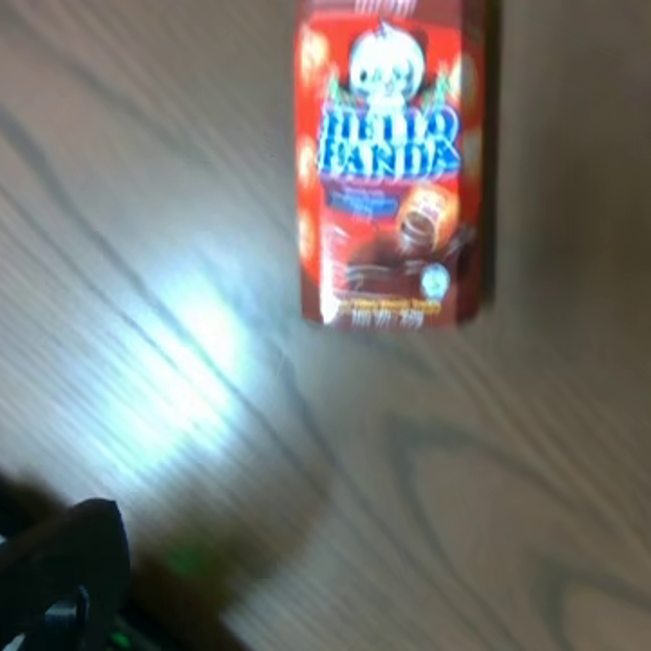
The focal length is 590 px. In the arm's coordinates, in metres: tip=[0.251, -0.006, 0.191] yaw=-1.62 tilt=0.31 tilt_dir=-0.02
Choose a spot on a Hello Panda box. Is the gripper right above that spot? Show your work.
Hello Panda box: pixel (389, 53)
Where the gripper would land: (398, 338)
Offset right in the image ~ -0.004 m
Offset up in the image ~ 0.120 m
Image right, in the arm's axes = (cos(yaw), sin(yaw)) = (cos(-1.62), sin(-1.62)) = (-0.049, -0.999)
Image up, in the arm's axes = (-sin(yaw), cos(yaw)) = (0.999, -0.049)
Move = offset right * image right + offset up * image up = -0.004 * (-0.049, -0.999) + 0.120 * (0.999, -0.049) = (0.120, -0.002) m
Goal = tip + move = (0.251, -0.006) + (0.120, -0.002) = (0.371, -0.008) m
Distance to move = sqrt(0.120**2 + (-0.002)**2) = 0.120 m
Lined up (within 0.02 m)? 0.120 >= 0.02, so no
